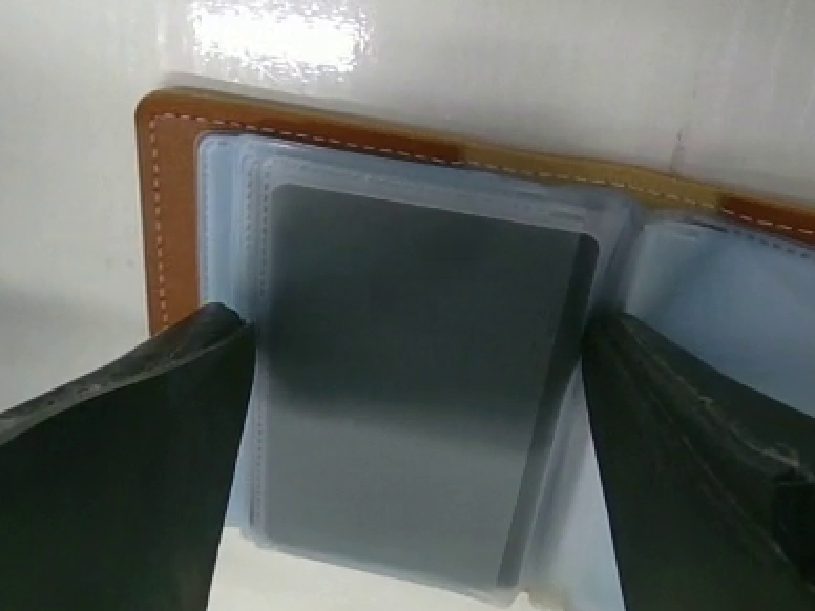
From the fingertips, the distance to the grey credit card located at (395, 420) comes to 0.019 meters.
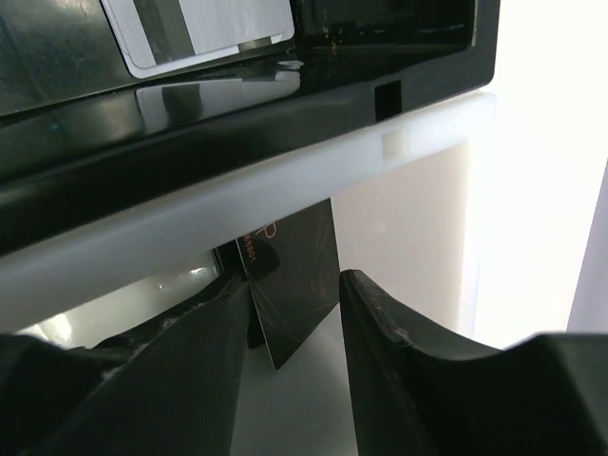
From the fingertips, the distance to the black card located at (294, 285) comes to 0.012 meters.
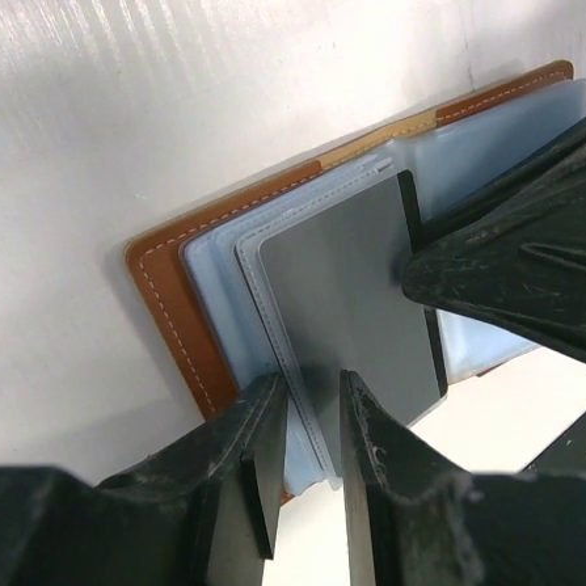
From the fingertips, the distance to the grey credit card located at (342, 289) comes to 0.027 meters.
